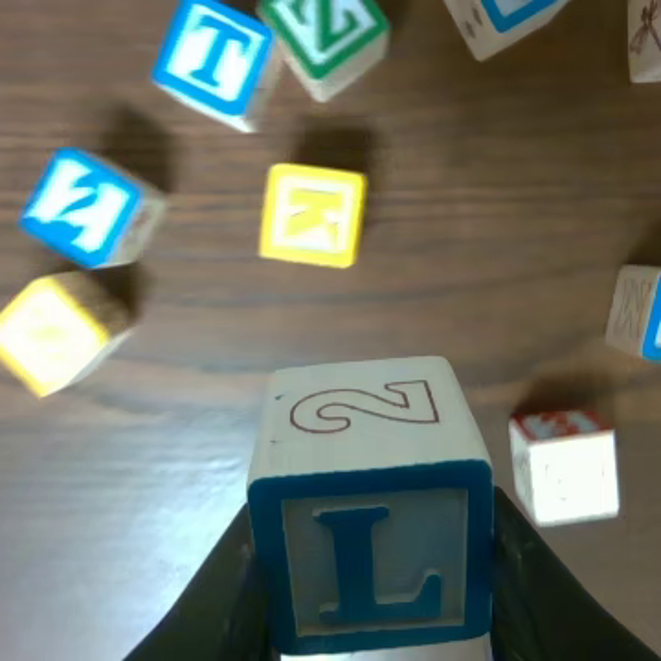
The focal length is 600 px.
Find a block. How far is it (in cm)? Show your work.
Position in the image: (369, 469)
Edges: (251, 517), (492, 492)
Apparent size = sqrt((492 - 251)^2 + (517 - 492)^2) = 242 px
Real size ≈ 3.1 cm
Distance = focal length * real size / apparent size = 600 * 3.1 / 242 = 7.7 cm
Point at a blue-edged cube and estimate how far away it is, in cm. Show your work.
Position in the image: (96, 210)
Edges: (68, 257), (118, 168)
Apparent size = sqrt((118 - 68)^2 + (257 - 168)^2) = 102 px
Real size ≈ 3.3 cm
Distance = focal length * real size / apparent size = 600 * 3.3 / 102 = 19.4 cm
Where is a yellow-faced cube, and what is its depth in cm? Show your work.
Position in the image: (313, 217)
Edges: (306, 263), (319, 167)
Apparent size = sqrt((319 - 306)^2 + (263 - 167)^2) = 97 px
Real size ≈ 3.0 cm
Distance = focal length * real size / apparent size = 600 * 3.0 / 97 = 18.6 cm
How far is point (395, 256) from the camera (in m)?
0.222
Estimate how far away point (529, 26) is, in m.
0.192
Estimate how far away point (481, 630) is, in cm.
8.2
